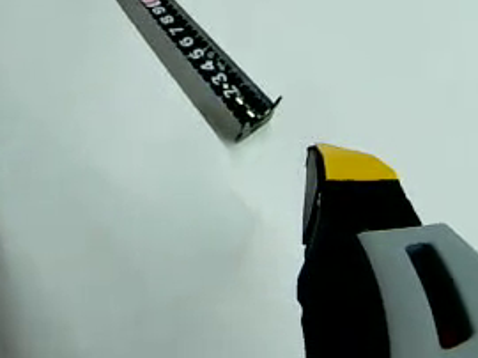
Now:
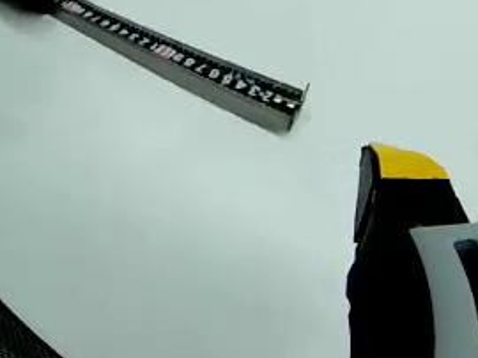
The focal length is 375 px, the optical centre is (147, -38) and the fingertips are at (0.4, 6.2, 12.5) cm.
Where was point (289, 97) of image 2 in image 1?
[253, 103]
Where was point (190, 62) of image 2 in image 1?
[168, 20]
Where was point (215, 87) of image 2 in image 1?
[179, 58]
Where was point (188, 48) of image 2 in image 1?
[174, 4]
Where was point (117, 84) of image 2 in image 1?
[88, 14]
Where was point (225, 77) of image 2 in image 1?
[196, 50]
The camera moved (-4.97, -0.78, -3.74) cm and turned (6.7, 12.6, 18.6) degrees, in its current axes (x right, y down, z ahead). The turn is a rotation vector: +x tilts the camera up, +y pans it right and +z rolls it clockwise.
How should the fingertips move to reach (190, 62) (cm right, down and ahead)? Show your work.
Same point in image 1: (168, 20)
Lens distortion: small
With the camera's turn undone = (168, 20) rotated by (-6.7, -12.6, -18.6) degrees = (111, 69)
Shift in x = 111 - 190 = -79 px
Pixels from centre = 111 - 147 = -36 px
Depth = (focal length * move right - pixels from centre * move ahead) / shift = (375 * (-4.97) - (-36) * (-3.74)) / (-79) = (-1863.75 - 134.64) / (-79) = -1998.39 / (-79) = 25.3 cm
Right of the camera ~ 3.0 cm
Down from the camera ~ 7.0 cm
From the fingertips = (right, down, depth) - fingertips = (3.0, 7.0, 25.3) - (0.4, 6.2, 12.5) = (2.6, 0.8, 12.8) cm
If I closed now, would that point be between the fingertips? no
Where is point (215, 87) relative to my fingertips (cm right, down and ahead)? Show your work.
Same point in image 1: (179, 58)
Lens distortion: small
With the camera's turn undone = (179, 58) rotated by (-6.7, -12.6, -18.6) degrees = (135, 103)
Shift in x = 135 - 215 = -80 px
Pixels from centre = 135 - 147 = -12 px
Depth = (focal length * move right - pixels from centre * move ahead) / shift = (375 * (-4.97) - (-12) * (-3.74)) / (-80) = (-1863.75 - 44.88) / (-80) = -1908.63 / (-80) = 23.9 cm
Right of the camera ~ 4.5 cm
Down from the camera ~ 8.3 cm
From the fingertips = (right, down, depth) - fingertips = (4.5, 8.3, 23.9) - (0.4, 6.2, 12.5) = (4.1, 2.1, 11.4) cm
If I closed now, would that point be between the fingertips? no
